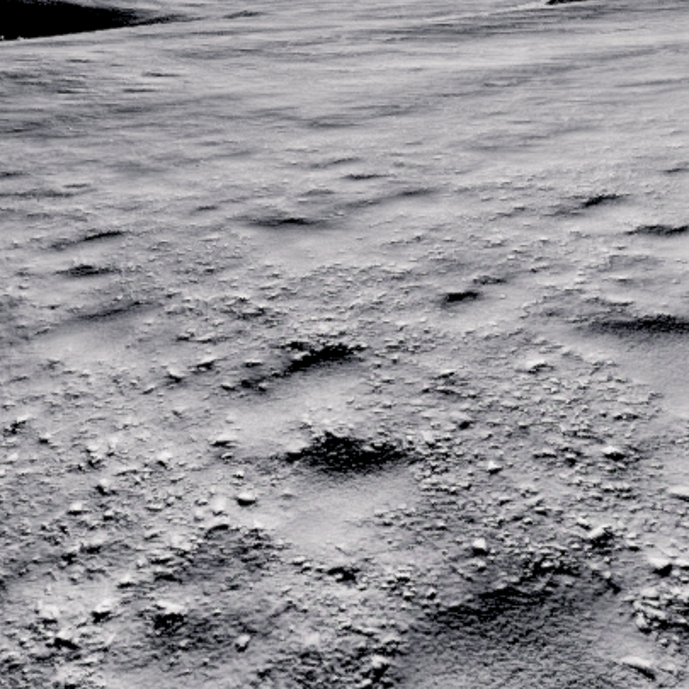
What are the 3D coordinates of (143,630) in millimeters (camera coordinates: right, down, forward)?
(-866, 1227, 2264)

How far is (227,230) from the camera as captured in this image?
6.53 meters

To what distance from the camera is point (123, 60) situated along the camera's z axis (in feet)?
73.0

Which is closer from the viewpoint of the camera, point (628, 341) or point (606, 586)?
point (606, 586)

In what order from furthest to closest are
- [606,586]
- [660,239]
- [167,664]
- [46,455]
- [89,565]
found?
1. [660,239]
2. [46,455]
3. [89,565]
4. [606,586]
5. [167,664]

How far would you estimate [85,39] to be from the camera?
6007 cm

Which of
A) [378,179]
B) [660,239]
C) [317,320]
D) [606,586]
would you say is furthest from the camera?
[378,179]

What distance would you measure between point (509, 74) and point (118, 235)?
1399 centimetres

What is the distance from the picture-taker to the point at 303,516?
2.74 m

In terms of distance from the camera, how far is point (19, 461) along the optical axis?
10.7ft

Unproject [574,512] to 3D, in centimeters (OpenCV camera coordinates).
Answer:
(108, 80, 262)

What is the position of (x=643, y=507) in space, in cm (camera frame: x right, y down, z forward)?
(140, 77, 261)

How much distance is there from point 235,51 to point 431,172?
804 inches

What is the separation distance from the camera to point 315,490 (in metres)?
2.88

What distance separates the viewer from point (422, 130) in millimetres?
10374

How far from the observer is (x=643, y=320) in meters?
3.97

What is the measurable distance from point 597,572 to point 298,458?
157cm

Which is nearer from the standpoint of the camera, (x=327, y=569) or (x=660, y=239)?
(x=327, y=569)

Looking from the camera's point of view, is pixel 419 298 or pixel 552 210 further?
pixel 552 210

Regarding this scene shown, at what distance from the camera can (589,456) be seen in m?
2.91

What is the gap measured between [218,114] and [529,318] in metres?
11.2

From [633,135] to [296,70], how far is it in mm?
14261

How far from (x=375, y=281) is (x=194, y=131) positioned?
8446 millimetres
